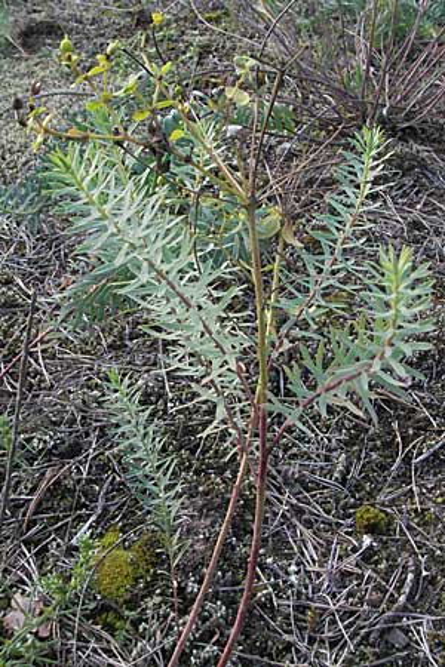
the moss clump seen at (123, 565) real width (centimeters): 6
